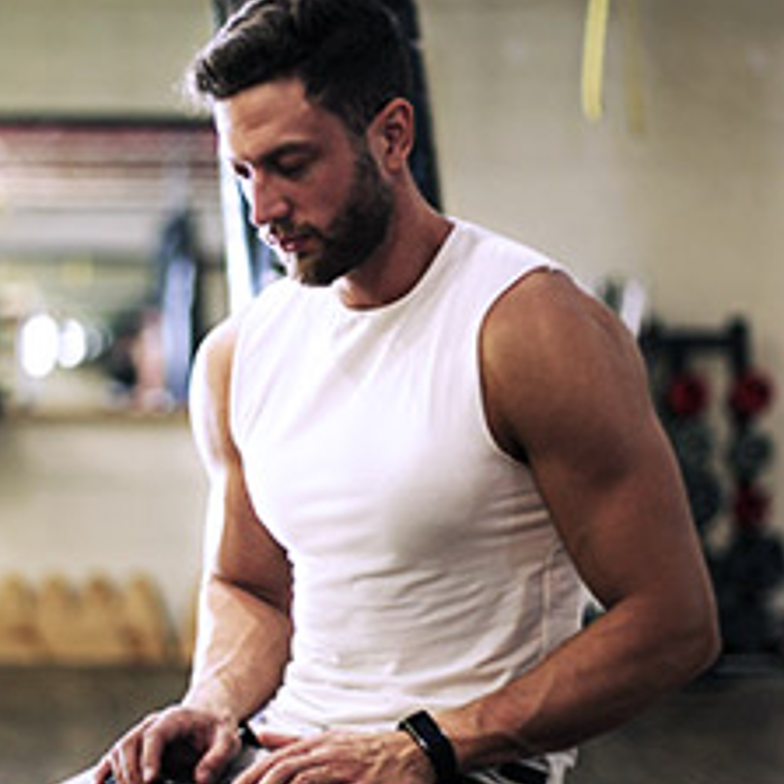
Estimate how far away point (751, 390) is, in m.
5.328
